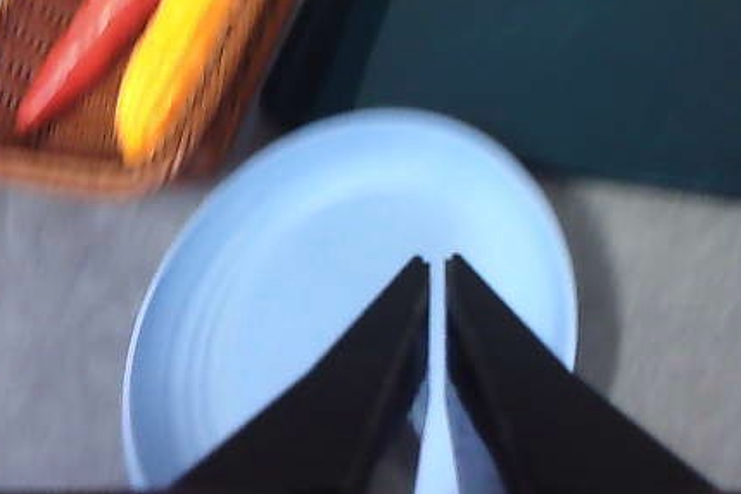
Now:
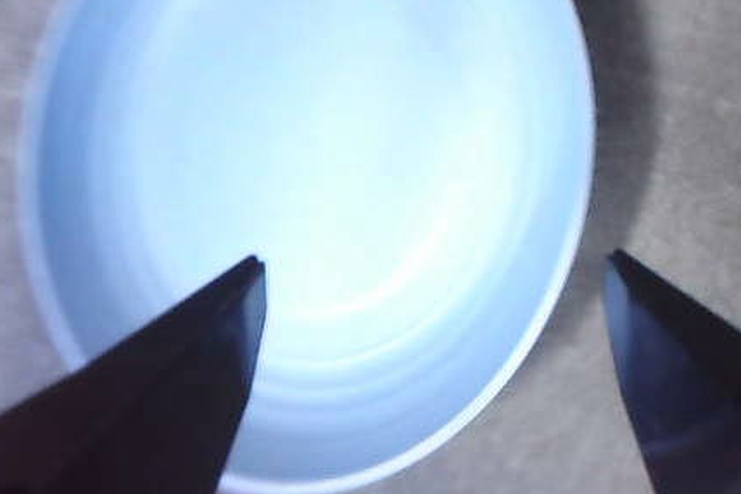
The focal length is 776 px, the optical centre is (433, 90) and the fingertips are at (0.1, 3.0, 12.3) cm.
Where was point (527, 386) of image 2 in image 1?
out of view
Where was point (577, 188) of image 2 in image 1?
[568, 346]
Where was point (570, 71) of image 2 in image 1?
[553, 265]
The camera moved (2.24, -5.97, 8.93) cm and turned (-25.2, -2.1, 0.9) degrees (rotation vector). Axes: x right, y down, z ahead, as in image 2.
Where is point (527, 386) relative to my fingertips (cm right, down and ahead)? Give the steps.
Same point in image 1: out of view, so can't triangulate
Depth ≈ 21.7 cm
Right of the camera = (x - centre x) · depth / focal length = (527 - 433) · 21.7 / 776 = 2.6 cm
Down from the camera = (y - centre y) · depth / focal length = (386 - 90) · 21.7 / 776 = 8.3 cm
Offset = (right, down, depth) - fingertips = (2.6, 8.3, 21.7) - (0.1, 3.0, 12.3) = (2.5, 5.3, 9.4) cm
If I closed now, would that point be between the fingertips? no
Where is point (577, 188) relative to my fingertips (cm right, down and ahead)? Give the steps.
Same point in image 1: (568, 346)
Lens distortion: small
Without the rotation = (568, 346) rotated by (25.2, 2.1, -0.9) degrees = (593, -6)
Shift in y = -6 - 188 = -194 px
Pixels from centre = -6 - 90 = -96 px
Depth = (focal length · move down - pixels from centre · move ahead) / shift = (776 · (-5.97) - (-96) · 8.93) / (-194) = (-4632.72 - (-857.28)) / (-194) = -3775.44 / (-194) = 19.5 cm
Right of the camera = (x - centre x) · depth / focal length = (577 - 433) · 19.5 / 776 = 3.6 cm
Down from the camera = (y - centre y) · depth / focal length = (188 - 90) · 19.5 / 776 = 2.5 cm
Offset = (right, down, depth) - fingertips = (3.6, 2.5, 19.5) - (0.1, 3.0, 12.3) = (3.5, -0.5, 7.2) cm
If I closed now, would that point be between the fingertips? no
